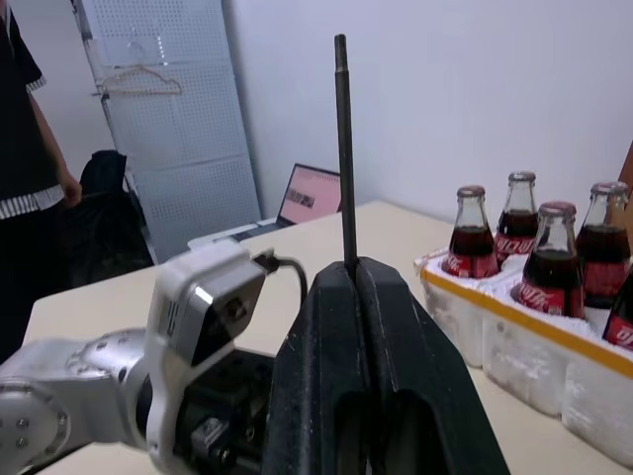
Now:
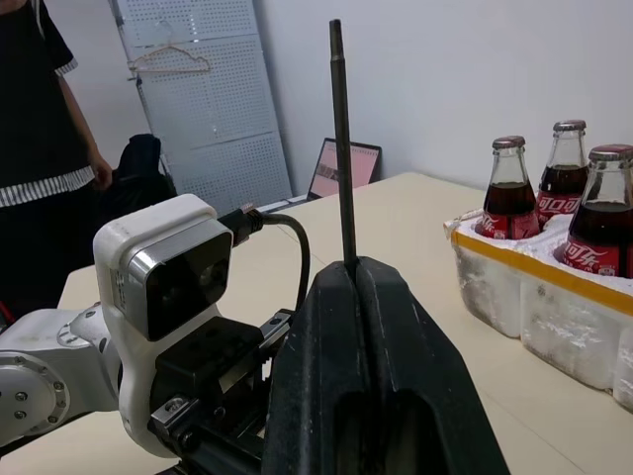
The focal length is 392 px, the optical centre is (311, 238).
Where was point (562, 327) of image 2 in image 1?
[518, 359]
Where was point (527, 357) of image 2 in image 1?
[489, 385]
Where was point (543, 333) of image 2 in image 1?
[502, 365]
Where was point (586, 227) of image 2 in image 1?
[537, 270]
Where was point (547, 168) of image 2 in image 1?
[503, 213]
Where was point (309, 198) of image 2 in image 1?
[279, 222]
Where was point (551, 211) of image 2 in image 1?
[507, 251]
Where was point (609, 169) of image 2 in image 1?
[555, 224]
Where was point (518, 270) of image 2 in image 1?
[480, 308]
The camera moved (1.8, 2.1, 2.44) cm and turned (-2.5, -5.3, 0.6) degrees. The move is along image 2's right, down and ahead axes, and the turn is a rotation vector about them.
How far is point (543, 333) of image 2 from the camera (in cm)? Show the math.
In image 1: (502, 365)
Lens distortion: small
Corrected for the turn = (502, 365) rotated by (2.5, 5.3, -0.6) degrees = (547, 350)
Shift in y = 350 − 333 = 17 px
Pixels from centre = 350 − 238 = 112 px
Depth = (focal length × move down − pixels from centre × move ahead) ÷ shift = (392 × 2.1 − 112 × 2.44) ÷ 17 = (823.2 − 273.28) ÷ 17 = 549.92 ÷ 17 = 32.3 cm
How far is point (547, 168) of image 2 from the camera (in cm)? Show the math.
In image 1: (503, 213)
Lens distortion: small
Corrected for the turn = (503, 213) rotated by (2.5, 5.3, -0.6) degrees = (551, 192)
Shift in y = 192 − 168 = 24 px
Pixels from centre = 192 − 238 = -46 px
Depth = (focal length × move down − pixels from centre × move ahead) ÷ shift = (392 × 2.1 − (-46) × 2.44) ÷ 24 = (823.2 − (-112.24)) ÷ 24 = 935.44 ÷ 24 = 39.0 cm
